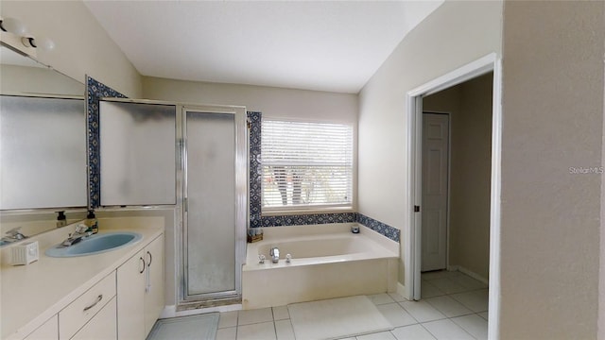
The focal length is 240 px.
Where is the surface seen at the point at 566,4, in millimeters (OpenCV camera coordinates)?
(363, -228, 326)

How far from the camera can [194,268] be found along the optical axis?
222 centimetres

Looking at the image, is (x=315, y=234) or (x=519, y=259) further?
(x=315, y=234)

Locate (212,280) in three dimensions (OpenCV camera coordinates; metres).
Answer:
(-0.86, 1.05, 2.26)

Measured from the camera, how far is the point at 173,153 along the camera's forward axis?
2.12 meters

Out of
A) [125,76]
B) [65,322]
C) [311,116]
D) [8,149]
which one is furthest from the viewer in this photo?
[311,116]

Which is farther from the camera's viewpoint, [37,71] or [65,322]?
[37,71]

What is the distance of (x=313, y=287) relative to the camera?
2371 mm

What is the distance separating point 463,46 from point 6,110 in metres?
2.91

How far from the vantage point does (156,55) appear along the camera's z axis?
92.8 inches

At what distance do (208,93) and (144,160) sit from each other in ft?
3.90

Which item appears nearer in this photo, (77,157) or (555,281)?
(555,281)

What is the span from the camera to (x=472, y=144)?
290 centimetres

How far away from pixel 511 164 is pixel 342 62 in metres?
2.56

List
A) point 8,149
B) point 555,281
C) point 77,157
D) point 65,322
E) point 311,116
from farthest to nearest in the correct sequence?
point 311,116, point 77,157, point 8,149, point 65,322, point 555,281

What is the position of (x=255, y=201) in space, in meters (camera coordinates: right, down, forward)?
(-0.60, 0.41, 3.05)

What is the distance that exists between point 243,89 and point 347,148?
1.61 meters

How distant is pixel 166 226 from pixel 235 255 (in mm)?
674

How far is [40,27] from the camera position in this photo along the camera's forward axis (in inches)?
58.7

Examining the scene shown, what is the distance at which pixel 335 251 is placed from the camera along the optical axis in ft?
10.3

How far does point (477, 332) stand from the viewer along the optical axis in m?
1.92

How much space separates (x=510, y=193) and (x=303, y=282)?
2263 mm

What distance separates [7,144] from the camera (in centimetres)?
129
